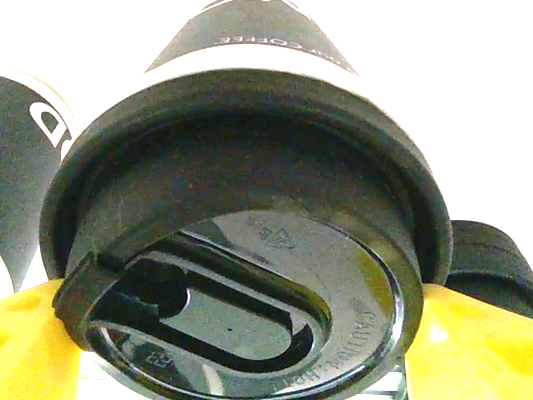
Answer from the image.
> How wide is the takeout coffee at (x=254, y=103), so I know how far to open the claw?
3.2 in
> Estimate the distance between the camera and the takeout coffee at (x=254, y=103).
3.0 in
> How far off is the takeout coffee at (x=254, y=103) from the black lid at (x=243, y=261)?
1.1 in
